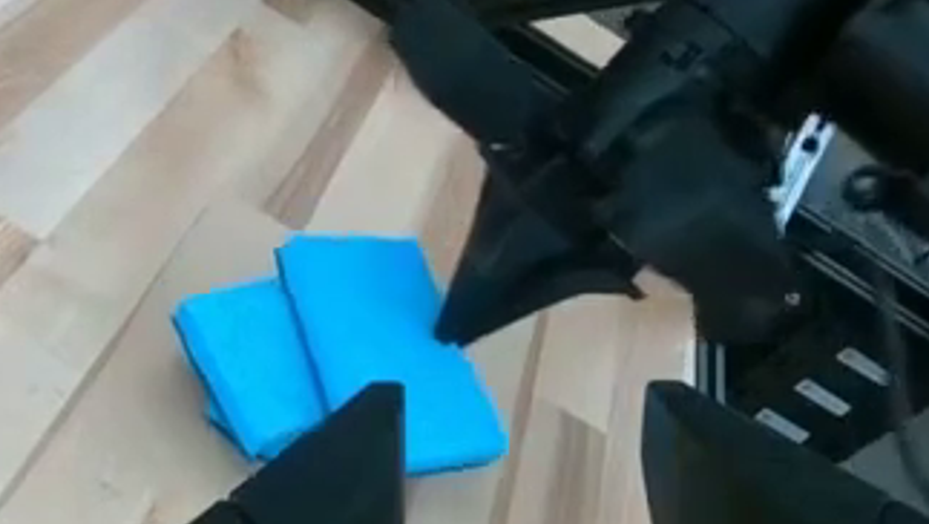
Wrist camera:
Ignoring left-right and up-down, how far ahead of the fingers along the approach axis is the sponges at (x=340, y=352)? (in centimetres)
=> 21.3 centimetres.
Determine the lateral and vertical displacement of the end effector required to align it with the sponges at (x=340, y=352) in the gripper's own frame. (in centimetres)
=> 4.9 centimetres to the left, 9.0 centimetres down.
